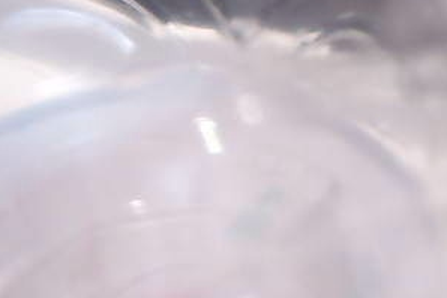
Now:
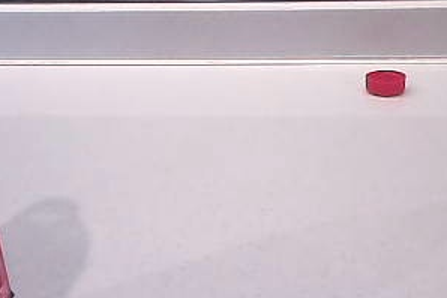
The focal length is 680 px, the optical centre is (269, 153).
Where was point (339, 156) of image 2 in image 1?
out of view
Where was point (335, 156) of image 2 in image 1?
out of view
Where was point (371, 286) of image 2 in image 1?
out of view
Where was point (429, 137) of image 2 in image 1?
out of view
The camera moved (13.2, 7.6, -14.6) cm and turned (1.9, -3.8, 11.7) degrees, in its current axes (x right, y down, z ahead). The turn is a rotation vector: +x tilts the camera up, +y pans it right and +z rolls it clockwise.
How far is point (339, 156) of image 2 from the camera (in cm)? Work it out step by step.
Same point in image 1: out of view, so can't triangulate
Depth ~ 45.7 cm
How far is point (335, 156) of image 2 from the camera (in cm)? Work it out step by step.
Same point in image 1: out of view, so can't triangulate
Depth ~ 45.7 cm
